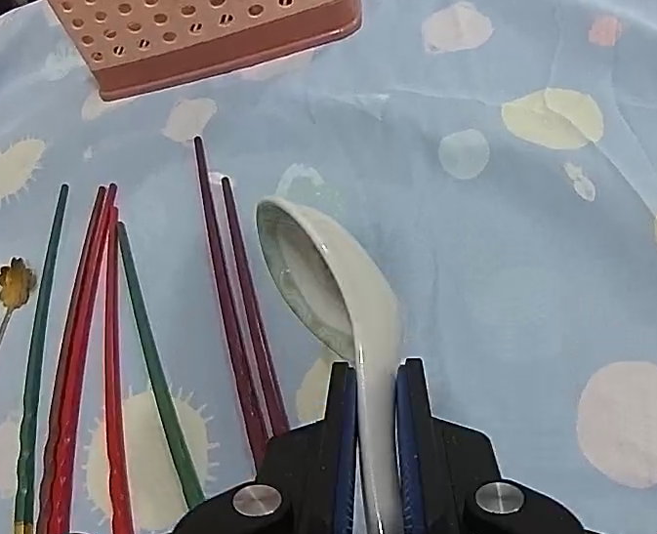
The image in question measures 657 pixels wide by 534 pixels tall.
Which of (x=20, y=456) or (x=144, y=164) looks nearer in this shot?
(x=20, y=456)

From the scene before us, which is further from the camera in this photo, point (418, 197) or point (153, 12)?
point (153, 12)

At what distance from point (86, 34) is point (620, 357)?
35.2 centimetres

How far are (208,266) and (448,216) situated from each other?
0.114 meters

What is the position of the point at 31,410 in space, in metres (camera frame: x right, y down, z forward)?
(-0.145, 0.070, 0.264)

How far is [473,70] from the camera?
1.009 feet

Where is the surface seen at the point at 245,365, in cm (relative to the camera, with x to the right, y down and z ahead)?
(-3.5, 4.1, 24.9)

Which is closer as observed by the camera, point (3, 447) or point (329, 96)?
point (3, 447)

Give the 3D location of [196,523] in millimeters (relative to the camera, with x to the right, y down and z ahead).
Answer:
(-18, 34, 74)

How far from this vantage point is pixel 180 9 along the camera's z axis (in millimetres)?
328

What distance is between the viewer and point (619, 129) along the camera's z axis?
26.0 centimetres

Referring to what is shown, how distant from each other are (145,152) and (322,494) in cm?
29.2

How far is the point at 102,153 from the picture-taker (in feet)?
1.145

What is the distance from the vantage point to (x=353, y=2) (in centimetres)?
34.7

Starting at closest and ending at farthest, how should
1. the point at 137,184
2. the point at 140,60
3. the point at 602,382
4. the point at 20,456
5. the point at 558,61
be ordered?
the point at 602,382 → the point at 20,456 → the point at 558,61 → the point at 137,184 → the point at 140,60

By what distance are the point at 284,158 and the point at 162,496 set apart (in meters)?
0.173

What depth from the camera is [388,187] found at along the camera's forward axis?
278 millimetres

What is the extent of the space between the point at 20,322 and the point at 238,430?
0.490 ft

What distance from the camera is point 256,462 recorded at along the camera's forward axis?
0.223m

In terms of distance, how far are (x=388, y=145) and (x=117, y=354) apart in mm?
163

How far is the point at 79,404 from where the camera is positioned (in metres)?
0.263

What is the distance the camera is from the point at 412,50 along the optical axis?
327 millimetres

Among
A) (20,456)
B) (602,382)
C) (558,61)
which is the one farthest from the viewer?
(558,61)
